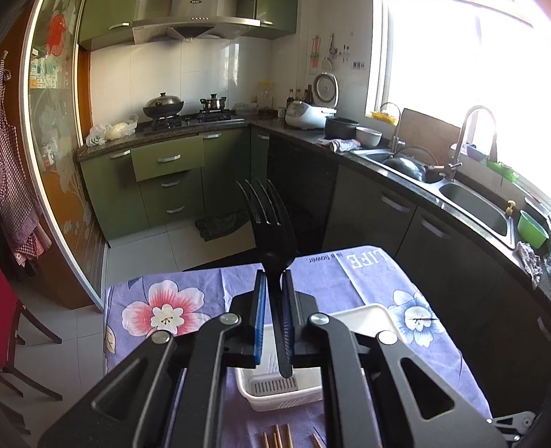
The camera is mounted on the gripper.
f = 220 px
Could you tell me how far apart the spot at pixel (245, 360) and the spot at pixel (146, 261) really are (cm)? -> 158.2 cm.
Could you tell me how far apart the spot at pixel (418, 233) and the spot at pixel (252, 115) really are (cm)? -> 164.1 cm.
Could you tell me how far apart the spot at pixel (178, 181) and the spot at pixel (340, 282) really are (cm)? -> 137.6 cm.
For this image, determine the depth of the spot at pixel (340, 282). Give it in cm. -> 41.0 cm.
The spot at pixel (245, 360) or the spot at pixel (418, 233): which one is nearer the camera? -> The spot at pixel (245, 360).
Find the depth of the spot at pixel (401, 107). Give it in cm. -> 111.4 cm.
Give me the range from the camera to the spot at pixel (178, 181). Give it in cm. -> 143.6 cm.
